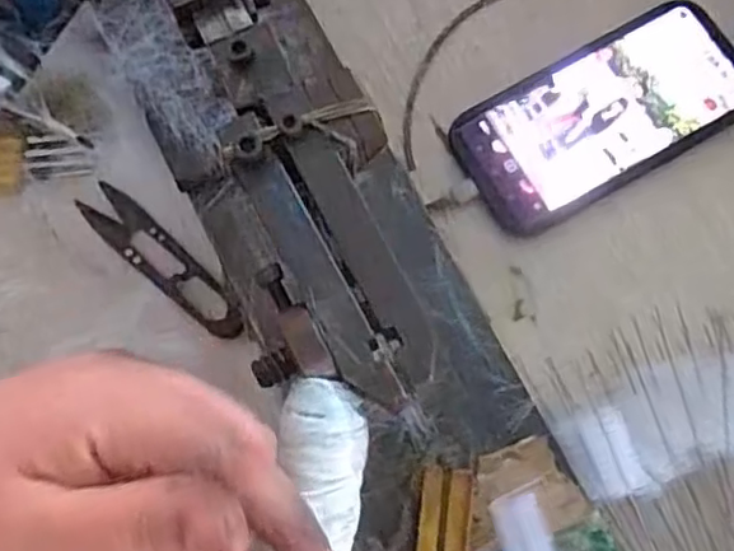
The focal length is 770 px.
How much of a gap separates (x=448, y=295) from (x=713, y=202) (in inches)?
6.64

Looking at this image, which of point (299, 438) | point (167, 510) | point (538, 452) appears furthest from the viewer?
point (538, 452)

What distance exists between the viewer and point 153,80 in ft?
1.304

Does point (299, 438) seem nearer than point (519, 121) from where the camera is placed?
Yes

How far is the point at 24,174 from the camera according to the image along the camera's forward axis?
44.5 centimetres

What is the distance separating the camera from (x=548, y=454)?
34.3 cm

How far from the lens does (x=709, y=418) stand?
34.5 centimetres

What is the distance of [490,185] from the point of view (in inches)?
16.68

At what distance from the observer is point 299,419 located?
0.818 feet

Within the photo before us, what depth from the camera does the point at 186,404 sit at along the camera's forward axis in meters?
0.208

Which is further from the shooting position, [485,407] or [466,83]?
[466,83]

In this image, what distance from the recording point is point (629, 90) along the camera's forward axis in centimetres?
42.9

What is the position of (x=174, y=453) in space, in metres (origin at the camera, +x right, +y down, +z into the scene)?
(-0.050, 0.046, 0.202)

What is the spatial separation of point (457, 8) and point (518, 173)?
0.117 m

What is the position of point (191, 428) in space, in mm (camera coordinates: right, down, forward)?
(-46, 40, 204)

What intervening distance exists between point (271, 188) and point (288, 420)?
7.9 cm

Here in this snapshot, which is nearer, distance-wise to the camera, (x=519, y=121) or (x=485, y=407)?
(x=485, y=407)

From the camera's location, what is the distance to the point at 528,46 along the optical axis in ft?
1.467

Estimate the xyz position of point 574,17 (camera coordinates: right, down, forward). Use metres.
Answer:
(0.122, -0.152, 0.450)

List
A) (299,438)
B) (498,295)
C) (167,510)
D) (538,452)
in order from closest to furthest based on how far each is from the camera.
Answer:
(167,510), (299,438), (538,452), (498,295)

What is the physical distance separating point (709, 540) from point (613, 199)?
0.598ft

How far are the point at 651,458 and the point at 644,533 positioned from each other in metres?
0.049

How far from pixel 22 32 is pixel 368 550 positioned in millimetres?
303
